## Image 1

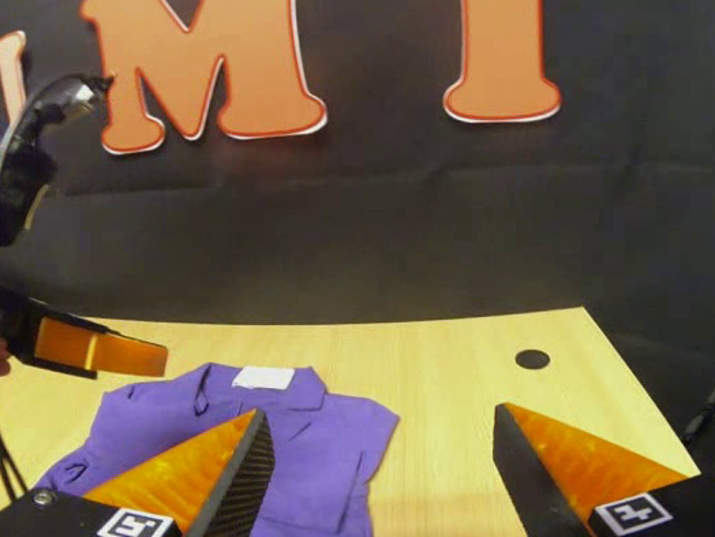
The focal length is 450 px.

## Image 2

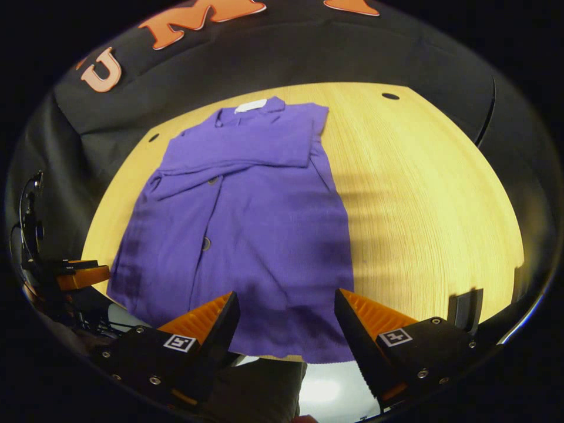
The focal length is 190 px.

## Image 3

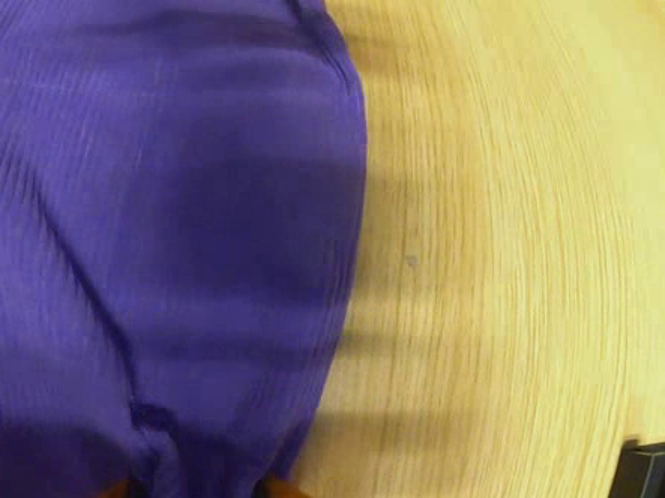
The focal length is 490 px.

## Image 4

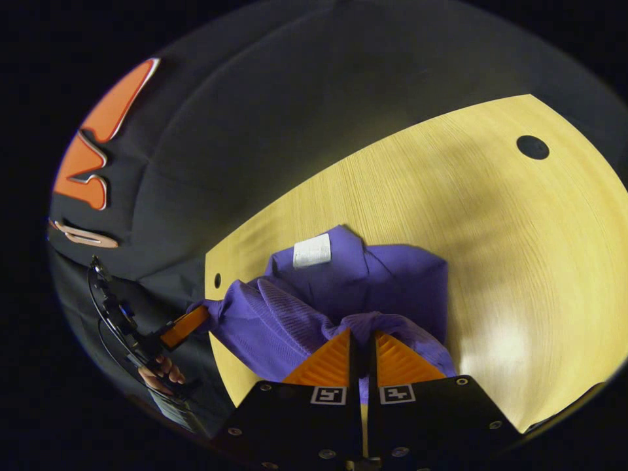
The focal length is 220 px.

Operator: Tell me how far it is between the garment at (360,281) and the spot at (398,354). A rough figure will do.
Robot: 18 cm
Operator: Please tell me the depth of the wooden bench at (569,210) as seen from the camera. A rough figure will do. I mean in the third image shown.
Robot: 18 cm
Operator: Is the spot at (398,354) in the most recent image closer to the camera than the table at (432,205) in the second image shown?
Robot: yep
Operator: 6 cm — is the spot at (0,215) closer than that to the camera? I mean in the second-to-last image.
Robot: nope
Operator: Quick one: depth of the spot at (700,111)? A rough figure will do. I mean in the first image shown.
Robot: 45 cm
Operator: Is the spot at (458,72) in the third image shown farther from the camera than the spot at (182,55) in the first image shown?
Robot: nope
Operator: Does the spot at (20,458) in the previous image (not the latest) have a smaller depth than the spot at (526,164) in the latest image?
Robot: yep
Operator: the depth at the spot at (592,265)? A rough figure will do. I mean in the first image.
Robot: 66 cm
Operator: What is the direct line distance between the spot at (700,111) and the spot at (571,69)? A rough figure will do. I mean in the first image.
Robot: 23 cm
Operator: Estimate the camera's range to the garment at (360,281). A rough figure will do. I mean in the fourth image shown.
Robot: 27 cm
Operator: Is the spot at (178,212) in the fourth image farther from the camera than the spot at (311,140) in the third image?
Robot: yep
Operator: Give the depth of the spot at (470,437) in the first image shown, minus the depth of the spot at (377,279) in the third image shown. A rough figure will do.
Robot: 34 cm
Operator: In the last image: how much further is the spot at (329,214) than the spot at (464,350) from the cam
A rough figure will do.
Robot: 21 cm
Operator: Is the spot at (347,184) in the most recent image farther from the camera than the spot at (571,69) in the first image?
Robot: nope
